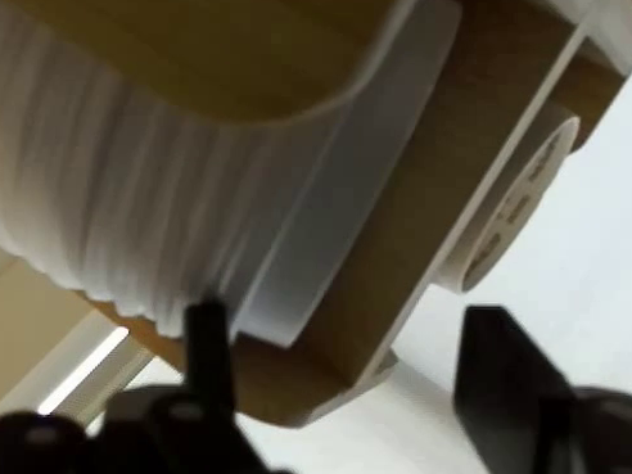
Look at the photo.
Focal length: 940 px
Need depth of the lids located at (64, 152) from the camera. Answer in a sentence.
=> Along the camera's viewing axis, the lids located at (64, 152) is 15.8 cm out.
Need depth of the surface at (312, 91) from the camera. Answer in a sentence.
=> Along the camera's viewing axis, the surface at (312, 91) is 12.9 cm out.
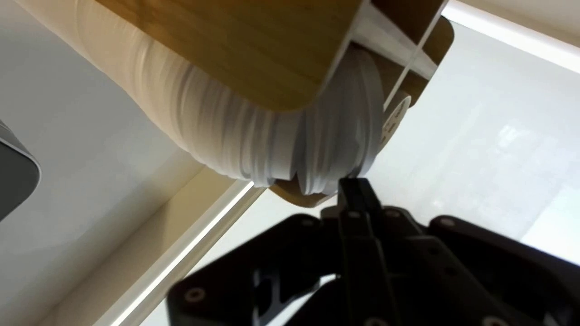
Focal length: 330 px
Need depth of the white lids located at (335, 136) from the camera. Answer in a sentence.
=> Along the camera's viewing axis, the white lids located at (335, 136) is 15.8 cm out.
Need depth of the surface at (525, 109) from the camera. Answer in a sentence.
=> Along the camera's viewing axis, the surface at (525, 109) is 102.3 cm out.
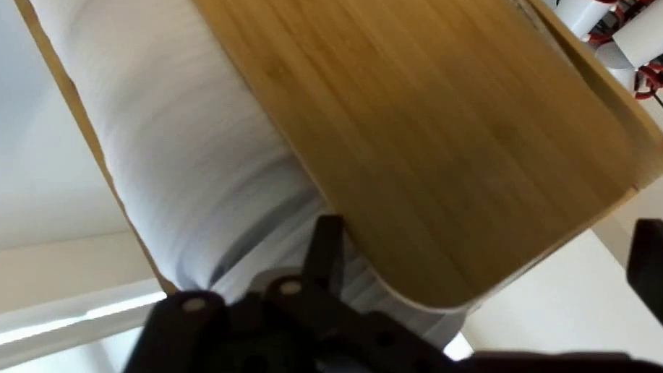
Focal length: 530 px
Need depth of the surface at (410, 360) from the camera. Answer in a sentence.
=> Along the camera's viewing axis, the surface at (410, 360) is 8.6 cm out.
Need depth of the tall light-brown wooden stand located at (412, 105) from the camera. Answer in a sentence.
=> Along the camera's viewing axis, the tall light-brown wooden stand located at (412, 105) is 17.3 cm out.
